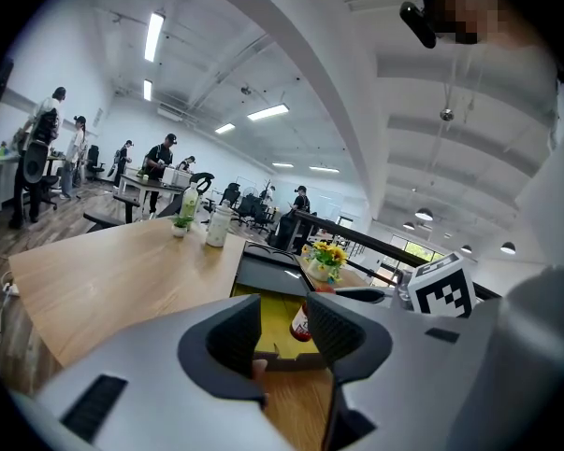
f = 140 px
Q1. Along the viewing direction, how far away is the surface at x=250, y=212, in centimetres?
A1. It's roughly 441.9 cm from the lens.

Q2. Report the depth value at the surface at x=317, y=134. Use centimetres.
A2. Roughly 388.4 cm from the viewpoint.

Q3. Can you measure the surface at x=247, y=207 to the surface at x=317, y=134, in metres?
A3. Just about 3.203 m.

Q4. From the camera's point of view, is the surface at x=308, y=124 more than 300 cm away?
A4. Yes.

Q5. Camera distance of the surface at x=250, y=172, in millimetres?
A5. The depth is 6020 mm.

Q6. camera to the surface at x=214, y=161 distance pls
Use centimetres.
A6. I'd say 502.6 cm.

